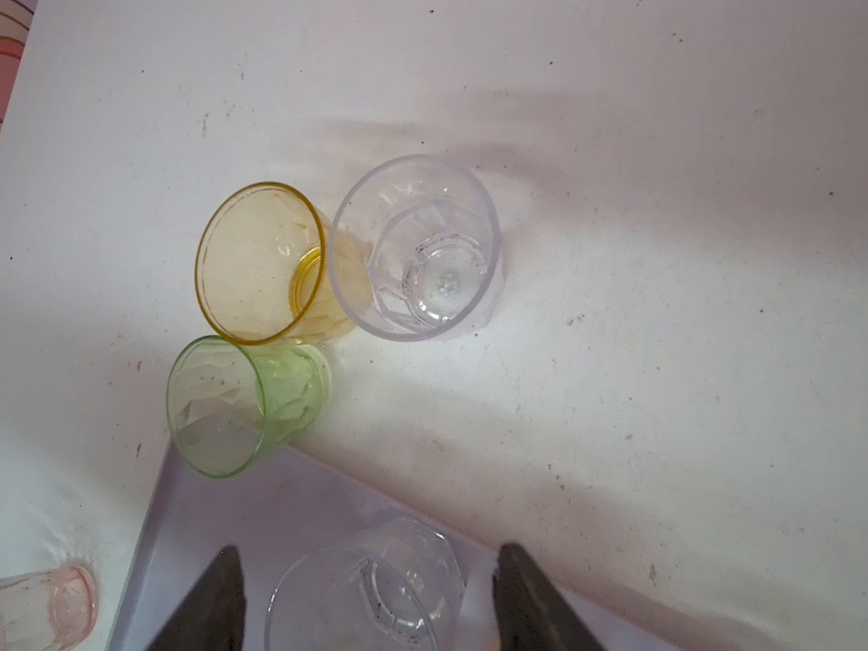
Along the tool axis, the tray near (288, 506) sits beyond the tool tip by 166mm.
The lateral correction needed for the tray is to the left.
